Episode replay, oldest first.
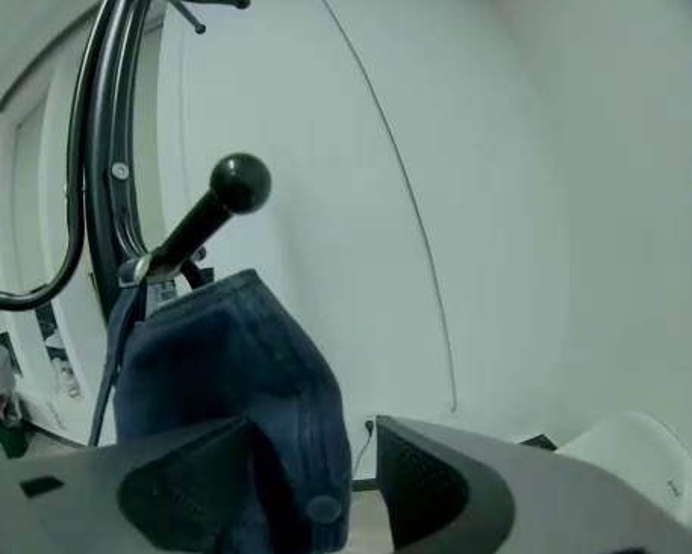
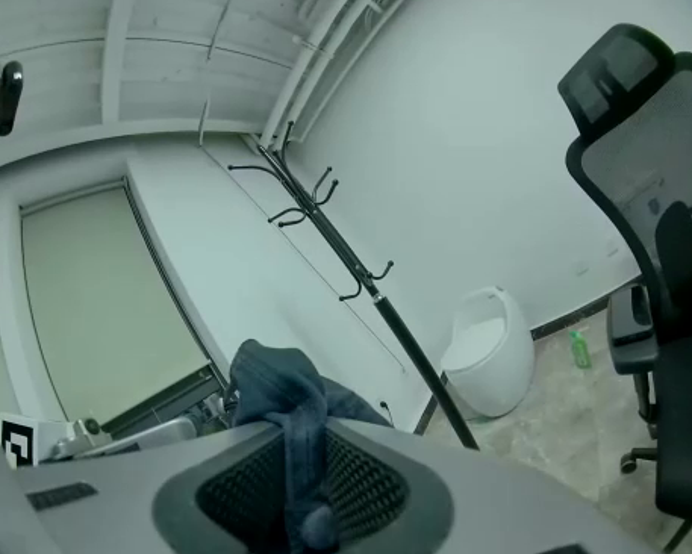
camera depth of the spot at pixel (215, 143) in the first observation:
636 millimeters.
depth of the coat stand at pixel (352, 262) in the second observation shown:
786 millimeters.
